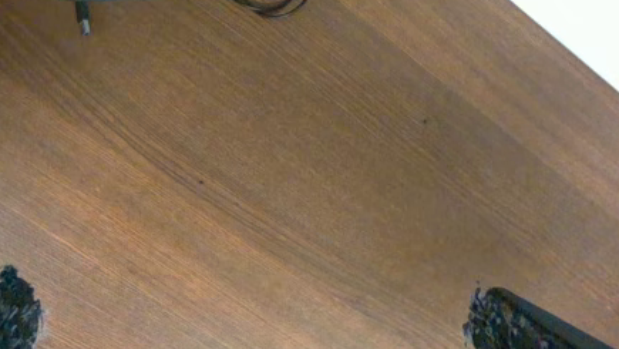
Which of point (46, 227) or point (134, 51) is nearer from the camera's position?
point (46, 227)

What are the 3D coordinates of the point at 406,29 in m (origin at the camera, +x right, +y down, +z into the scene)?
(0.112, -0.171, 0.545)

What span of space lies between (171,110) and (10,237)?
19.1 centimetres

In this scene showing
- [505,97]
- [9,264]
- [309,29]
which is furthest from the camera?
[505,97]

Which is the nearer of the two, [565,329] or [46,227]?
[565,329]

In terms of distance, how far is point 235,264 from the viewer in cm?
47.3

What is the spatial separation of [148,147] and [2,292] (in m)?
0.39

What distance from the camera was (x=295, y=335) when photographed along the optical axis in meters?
0.49

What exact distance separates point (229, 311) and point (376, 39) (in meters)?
0.34

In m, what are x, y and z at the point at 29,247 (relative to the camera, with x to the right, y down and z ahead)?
(-0.261, 0.068, 0.411)

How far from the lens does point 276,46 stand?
49.3 cm

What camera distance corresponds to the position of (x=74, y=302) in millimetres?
423

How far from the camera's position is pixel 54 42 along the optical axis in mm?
421

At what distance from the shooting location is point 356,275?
1.689 ft

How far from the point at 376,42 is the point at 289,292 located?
29.4 centimetres

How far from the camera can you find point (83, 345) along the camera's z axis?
42.5 centimetres

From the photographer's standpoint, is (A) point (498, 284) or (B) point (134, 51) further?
(A) point (498, 284)

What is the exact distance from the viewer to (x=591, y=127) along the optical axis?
24.65 inches

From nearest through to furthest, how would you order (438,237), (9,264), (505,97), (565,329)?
(565,329) < (9,264) < (438,237) < (505,97)

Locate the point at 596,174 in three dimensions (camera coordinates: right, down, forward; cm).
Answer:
(36.6, -0.1, 62.6)

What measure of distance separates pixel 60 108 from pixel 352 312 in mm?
365

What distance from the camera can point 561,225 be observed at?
60.4 cm

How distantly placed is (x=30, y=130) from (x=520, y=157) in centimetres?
54.9
